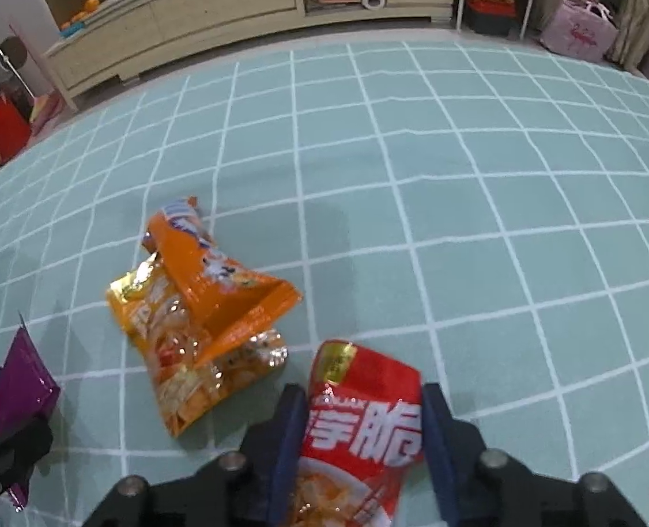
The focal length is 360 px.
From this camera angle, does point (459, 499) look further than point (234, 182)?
No

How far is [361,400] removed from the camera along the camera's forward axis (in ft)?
0.348

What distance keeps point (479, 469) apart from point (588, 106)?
0.959 feet

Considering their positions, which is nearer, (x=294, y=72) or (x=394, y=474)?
(x=394, y=474)

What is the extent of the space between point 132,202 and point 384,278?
17.4 centimetres

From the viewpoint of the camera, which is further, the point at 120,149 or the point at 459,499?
the point at 120,149

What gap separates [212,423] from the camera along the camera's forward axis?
13.5 cm

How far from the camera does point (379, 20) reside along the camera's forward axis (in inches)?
46.01

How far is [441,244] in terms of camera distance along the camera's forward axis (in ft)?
0.535

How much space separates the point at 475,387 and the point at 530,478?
73 mm

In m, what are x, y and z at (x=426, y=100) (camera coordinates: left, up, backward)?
(-0.067, 0.115, -0.220)

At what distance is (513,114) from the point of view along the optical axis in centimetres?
20.7

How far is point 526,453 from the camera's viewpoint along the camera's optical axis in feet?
0.361

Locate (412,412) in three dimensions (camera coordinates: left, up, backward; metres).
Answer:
(-0.028, -0.048, -0.104)

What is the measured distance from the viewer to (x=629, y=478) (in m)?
0.090

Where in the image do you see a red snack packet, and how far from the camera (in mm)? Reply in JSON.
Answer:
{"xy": [360, 425], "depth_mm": 102}

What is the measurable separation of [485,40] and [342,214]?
4.406 ft

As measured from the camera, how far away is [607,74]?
9.22 inches
